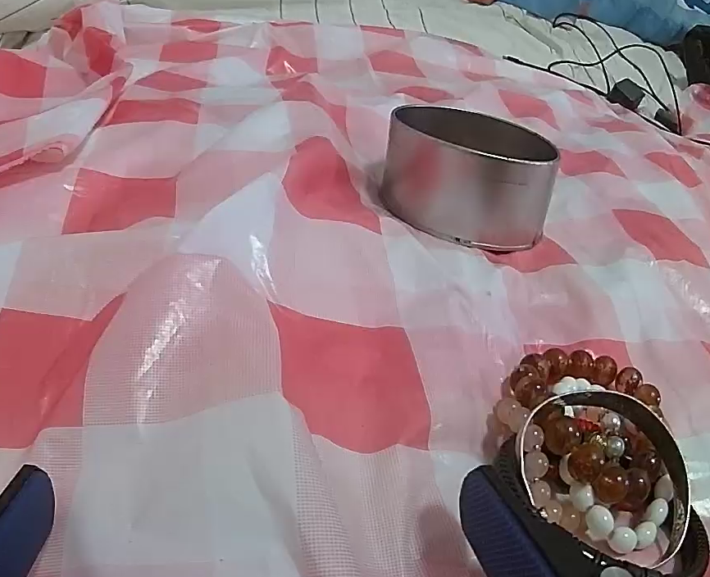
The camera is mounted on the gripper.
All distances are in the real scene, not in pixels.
how far between the spot at pixel 16,351 and the spot at pixel 203,257 Answer: 7.2 cm
Please report the distance between the lens and the spot at pixel 629,542. Answer: 12.0 cm
How far is the spot at pixel 70,563 from me, looking through this camera? Answer: 9.0 cm
From where this photo was taken, how far away is the spot at pixel 203,257? Answer: 16.2 cm
